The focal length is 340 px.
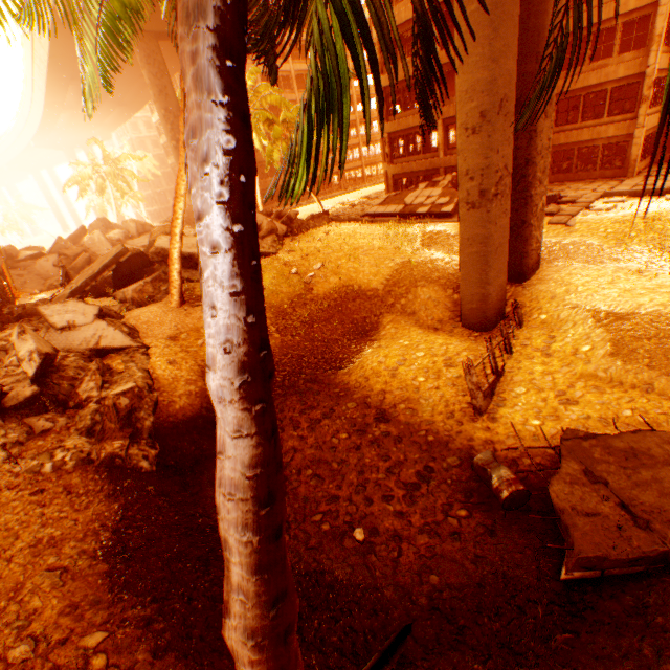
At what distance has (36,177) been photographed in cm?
6950

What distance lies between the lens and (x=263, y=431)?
1716mm

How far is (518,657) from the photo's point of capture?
13.5 feet

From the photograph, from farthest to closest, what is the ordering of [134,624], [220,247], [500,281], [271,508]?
[500,281]
[134,624]
[271,508]
[220,247]

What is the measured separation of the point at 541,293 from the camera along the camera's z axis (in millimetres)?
12477

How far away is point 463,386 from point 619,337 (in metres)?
4.38

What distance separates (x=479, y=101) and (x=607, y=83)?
743 inches

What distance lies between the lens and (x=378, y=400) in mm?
10000

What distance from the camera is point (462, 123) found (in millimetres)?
9508

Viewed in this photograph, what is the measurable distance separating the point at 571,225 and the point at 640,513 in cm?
1492

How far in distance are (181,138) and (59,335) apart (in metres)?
6.88

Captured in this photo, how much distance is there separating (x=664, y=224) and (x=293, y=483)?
17004mm

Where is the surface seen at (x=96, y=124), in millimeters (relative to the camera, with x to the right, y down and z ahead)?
(-35302, -31268, 49656)

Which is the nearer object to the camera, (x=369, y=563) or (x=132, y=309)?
(x=369, y=563)

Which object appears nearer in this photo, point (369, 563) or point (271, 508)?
point (271, 508)

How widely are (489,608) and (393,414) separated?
498 cm

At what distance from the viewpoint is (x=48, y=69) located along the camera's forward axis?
28.5 metres

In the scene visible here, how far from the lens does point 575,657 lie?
396 centimetres

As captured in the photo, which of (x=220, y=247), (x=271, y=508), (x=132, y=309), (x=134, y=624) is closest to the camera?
(x=220, y=247)

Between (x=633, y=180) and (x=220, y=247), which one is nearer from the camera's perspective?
(x=220, y=247)

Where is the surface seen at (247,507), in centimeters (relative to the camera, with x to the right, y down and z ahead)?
(-45, 89, 173)

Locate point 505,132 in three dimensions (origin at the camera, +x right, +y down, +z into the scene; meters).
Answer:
(4.83, -5.75, 9.52)

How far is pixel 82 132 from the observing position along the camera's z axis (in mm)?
52844
